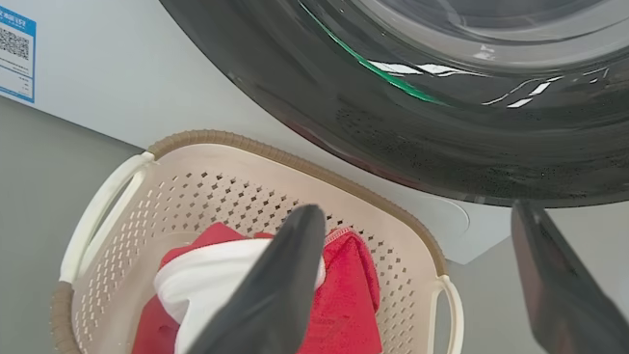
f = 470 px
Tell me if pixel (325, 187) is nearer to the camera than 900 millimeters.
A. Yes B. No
A.
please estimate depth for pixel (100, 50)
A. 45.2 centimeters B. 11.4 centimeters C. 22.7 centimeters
A.
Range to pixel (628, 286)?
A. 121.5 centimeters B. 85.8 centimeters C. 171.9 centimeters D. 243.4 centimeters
B.
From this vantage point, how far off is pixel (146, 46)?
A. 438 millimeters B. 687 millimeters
A.
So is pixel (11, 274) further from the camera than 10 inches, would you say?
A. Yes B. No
A.
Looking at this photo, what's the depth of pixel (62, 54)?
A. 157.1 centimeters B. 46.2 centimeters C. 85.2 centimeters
B.
